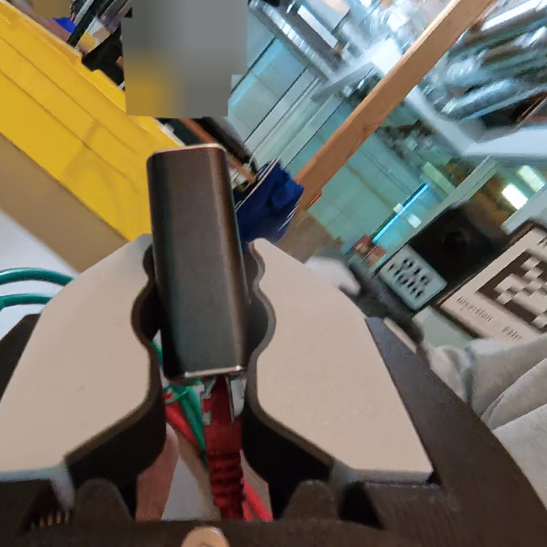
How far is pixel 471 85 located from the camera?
12.374ft

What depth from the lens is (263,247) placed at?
0.389 ft

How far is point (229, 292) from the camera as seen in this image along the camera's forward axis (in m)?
0.10

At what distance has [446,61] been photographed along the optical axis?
12.632 feet

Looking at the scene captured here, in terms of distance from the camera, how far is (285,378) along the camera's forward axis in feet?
0.26

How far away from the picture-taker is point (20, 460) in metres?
0.06

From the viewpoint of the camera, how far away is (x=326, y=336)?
0.09 metres

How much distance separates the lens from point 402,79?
294.9 cm
